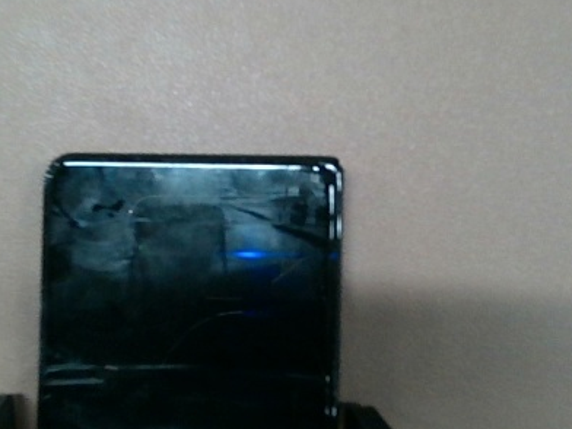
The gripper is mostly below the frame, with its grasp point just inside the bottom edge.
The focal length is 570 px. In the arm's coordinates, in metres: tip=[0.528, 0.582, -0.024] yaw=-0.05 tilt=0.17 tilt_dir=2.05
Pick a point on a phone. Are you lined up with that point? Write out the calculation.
Phone: at (190, 337)
Spot straight below the gripper: (186, 413)
Error right in the image ≈ 0.006 m
Error up in the image ≈ 0.028 m
Image right, in the arm's axes = (cos(yaw), sin(yaw)) = (cos(-0.05), sin(-0.05)) = (0.999, -0.050)
Image up, in the arm's axes = (-sin(yaw), cos(yaw)) = (0.050, 0.999)
Move = error right × image right + error up × image up = 0.006 × (0.999, -0.050) + 0.028 × (0.050, 0.999) = (0.007, 0.028) m
Target = tip + move = (0.528, 0.582) + (0.007, 0.028) = (0.535, 0.610) m
Length of the move = √(0.007² + 0.028²) = 0.029 m
Lined up (within 0.02 m)? 0.029 ≥ 0.02, so no
